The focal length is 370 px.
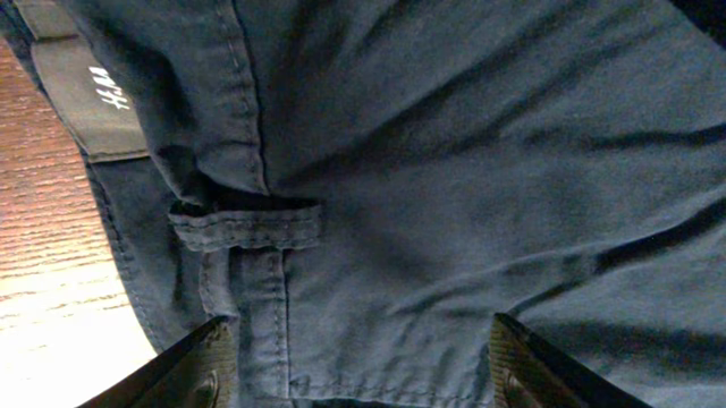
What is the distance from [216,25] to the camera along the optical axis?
10.0cm

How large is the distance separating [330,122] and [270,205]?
0.033 metres

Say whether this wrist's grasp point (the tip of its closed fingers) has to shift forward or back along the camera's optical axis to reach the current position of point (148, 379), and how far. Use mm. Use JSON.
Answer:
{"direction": "back", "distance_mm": 33}

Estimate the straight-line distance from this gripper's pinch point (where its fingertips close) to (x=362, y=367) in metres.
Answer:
0.063

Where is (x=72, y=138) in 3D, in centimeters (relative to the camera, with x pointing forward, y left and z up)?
(10.5, 8.5, 1.9)

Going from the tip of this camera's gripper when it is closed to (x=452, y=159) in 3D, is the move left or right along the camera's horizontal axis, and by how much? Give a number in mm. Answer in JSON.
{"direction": "right", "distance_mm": 31}

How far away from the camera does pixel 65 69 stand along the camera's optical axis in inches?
3.77

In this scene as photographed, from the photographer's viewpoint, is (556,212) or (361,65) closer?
(361,65)

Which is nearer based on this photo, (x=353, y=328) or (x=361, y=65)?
(x=361, y=65)

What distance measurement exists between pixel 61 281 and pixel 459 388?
157mm

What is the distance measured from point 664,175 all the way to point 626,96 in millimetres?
37

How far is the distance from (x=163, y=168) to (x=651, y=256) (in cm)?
18.8

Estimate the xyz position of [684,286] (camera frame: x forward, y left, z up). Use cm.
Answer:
(16.2, -14.2, -3.6)

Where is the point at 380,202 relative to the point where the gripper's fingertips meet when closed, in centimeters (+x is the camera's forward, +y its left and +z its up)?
(3.2, -0.6, 3.5)

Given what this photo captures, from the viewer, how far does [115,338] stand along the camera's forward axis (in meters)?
0.129

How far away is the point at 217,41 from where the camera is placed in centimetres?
10.2

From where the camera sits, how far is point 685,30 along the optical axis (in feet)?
0.401

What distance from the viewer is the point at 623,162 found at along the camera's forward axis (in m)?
0.136

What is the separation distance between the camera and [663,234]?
0.489 feet

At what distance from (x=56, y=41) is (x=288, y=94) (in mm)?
60

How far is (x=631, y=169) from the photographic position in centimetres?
13.7

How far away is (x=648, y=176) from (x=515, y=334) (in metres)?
0.104

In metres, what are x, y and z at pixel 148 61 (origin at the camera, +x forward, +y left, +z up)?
(0.100, 0.060, 0.039)

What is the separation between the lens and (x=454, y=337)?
15.1 cm
